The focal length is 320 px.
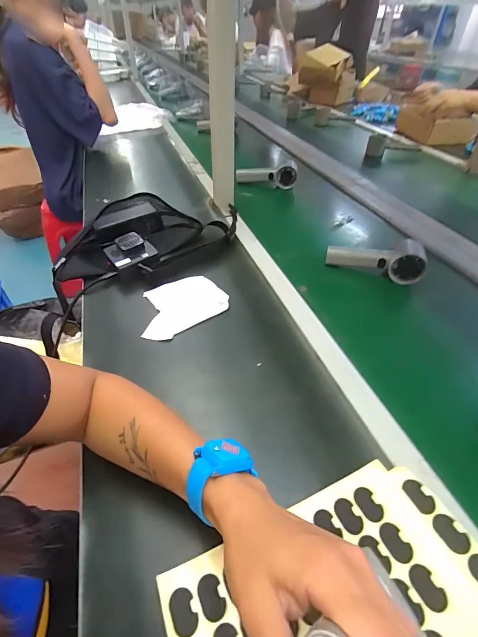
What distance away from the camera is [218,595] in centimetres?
25.3

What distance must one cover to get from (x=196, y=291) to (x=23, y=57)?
1.086 m

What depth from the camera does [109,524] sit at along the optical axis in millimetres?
314

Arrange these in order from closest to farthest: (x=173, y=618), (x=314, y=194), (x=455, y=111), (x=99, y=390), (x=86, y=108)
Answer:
1. (x=173, y=618)
2. (x=99, y=390)
3. (x=314, y=194)
4. (x=86, y=108)
5. (x=455, y=111)

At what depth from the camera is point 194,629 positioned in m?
0.237

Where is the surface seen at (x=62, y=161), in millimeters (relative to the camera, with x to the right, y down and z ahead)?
(-674, -598, 1208)

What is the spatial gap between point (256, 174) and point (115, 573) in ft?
2.781

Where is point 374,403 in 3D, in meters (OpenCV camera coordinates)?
(0.156, 0.100, 0.380)

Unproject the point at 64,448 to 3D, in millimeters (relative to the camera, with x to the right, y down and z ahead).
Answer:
(-347, 258, 627)

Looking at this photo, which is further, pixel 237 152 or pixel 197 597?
pixel 237 152

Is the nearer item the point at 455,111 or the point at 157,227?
the point at 157,227

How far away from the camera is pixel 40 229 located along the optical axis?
1.947m

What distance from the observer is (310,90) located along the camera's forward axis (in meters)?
1.588

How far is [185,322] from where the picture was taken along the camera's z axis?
48.6cm

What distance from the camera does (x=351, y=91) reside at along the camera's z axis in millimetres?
1643

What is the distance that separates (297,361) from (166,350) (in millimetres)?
184

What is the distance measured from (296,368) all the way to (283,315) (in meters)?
0.089

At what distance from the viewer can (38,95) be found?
1053mm

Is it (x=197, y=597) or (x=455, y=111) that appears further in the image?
(x=455, y=111)

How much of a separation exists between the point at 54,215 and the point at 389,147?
53.09 inches

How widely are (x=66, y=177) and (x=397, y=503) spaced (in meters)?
1.442

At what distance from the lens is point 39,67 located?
3.227 feet

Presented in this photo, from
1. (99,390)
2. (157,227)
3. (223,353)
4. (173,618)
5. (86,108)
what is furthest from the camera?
(86,108)
